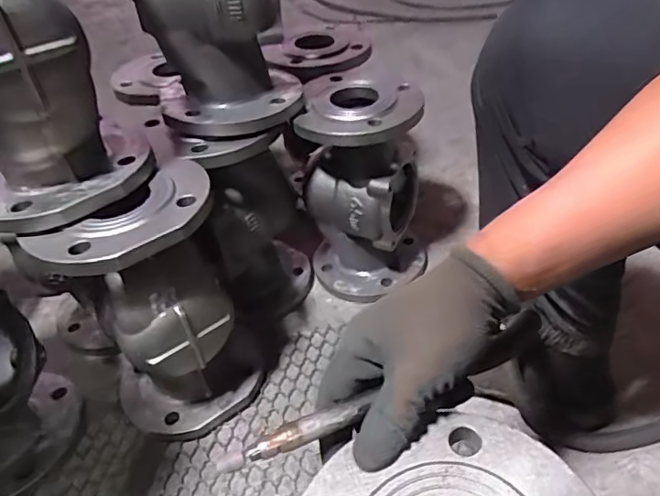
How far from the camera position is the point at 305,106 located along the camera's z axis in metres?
0.693

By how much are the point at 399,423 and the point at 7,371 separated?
0.542 m

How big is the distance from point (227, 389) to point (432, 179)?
57.4 cm

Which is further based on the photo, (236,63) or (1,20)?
(236,63)

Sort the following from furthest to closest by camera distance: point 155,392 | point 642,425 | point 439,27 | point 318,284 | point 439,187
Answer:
point 439,27 → point 439,187 → point 318,284 → point 155,392 → point 642,425

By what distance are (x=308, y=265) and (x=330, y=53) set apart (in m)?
0.335

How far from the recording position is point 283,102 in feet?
2.167

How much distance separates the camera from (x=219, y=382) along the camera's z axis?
73.2 cm

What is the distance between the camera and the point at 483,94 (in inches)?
16.05

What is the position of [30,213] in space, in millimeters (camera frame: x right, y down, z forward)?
(-265, -32, 517)

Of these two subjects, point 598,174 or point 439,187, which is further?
point 439,187

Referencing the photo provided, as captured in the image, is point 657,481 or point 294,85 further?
point 294,85

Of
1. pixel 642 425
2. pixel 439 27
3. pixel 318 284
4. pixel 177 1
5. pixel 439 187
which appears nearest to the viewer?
pixel 177 1

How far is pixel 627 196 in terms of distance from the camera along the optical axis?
0.298 meters

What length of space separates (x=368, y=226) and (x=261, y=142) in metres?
0.196

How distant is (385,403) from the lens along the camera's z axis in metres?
0.326

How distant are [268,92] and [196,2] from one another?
0.141 metres

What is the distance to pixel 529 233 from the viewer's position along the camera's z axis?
12.45 inches

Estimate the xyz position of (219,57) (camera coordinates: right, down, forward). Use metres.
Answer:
(-0.126, -0.222, 0.637)

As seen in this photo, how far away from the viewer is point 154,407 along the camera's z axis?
70.9cm

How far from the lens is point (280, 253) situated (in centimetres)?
93.3

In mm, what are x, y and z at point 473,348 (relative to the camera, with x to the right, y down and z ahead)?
(86, 60, 317)

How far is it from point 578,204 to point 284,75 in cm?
52.1
